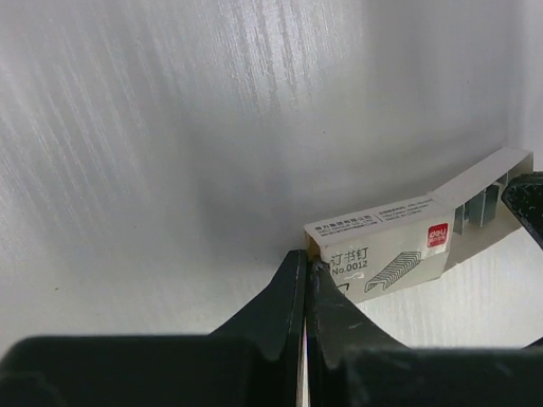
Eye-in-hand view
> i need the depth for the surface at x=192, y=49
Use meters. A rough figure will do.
0.11 meters
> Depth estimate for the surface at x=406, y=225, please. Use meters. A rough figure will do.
0.13 meters
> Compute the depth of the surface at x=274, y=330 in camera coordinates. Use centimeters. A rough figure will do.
8 centimeters
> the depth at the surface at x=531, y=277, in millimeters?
204 millimeters
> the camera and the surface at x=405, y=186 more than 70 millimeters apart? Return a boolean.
True
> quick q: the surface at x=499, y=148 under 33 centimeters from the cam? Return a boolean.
True
